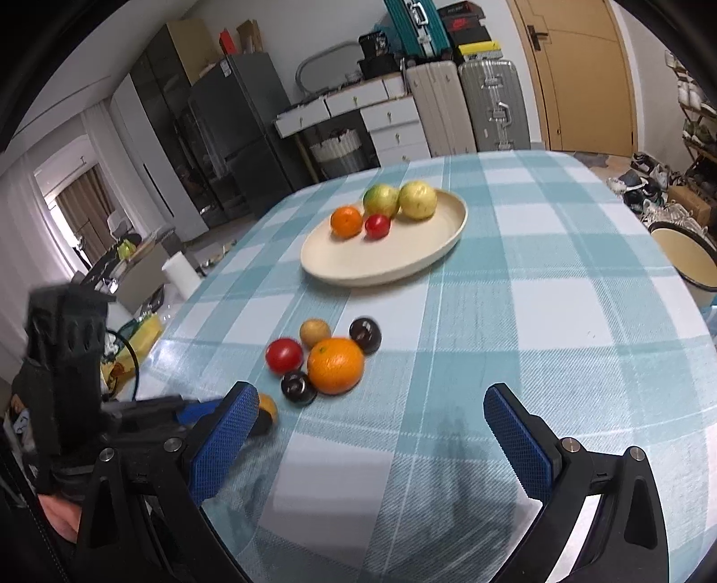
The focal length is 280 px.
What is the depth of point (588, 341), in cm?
14.8
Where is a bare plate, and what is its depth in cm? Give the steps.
Pixel: (359, 262)
Edge pixels: (301, 264), (465, 223)
Size in the image = √((465 − 301)² + (264 − 223)²) = 169 px
True size ≈ 18.5 cm
Depth = focal length × true size / size in the image = 280 × 18.5 / 169 = 30.7 cm
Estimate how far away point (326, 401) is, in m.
0.19
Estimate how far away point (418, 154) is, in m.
1.76
